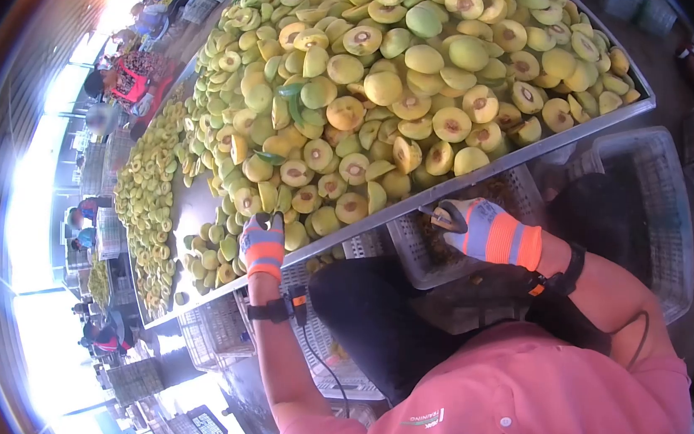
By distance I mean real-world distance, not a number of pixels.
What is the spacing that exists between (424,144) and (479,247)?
21.7 cm

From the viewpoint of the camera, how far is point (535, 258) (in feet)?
0.783

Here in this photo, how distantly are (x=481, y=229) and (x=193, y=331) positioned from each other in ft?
5.303

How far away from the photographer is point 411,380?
0.383 m

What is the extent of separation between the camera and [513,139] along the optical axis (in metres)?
0.346

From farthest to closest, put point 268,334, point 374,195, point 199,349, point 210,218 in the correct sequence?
point 199,349, point 210,218, point 374,195, point 268,334

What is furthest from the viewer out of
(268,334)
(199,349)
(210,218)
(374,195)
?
(199,349)

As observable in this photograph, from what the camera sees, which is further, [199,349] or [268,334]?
[199,349]

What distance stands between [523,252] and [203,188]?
919mm

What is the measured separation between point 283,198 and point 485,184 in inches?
23.19

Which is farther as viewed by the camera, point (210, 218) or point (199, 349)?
point (199, 349)

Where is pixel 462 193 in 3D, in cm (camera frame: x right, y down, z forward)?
(35.6, -7.9, 74.0)

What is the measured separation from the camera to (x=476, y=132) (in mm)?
355

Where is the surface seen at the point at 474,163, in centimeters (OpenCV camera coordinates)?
(17.8, -7.8, 32.7)

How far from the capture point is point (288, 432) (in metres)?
0.245

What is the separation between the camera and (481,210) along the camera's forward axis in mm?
289

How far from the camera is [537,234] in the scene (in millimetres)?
246

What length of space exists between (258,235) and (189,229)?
593 millimetres

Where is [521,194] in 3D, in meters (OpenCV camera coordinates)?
(0.447, -0.067, 0.549)

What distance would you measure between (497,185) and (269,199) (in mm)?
637

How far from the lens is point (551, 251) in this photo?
0.228m

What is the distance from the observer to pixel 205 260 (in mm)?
697
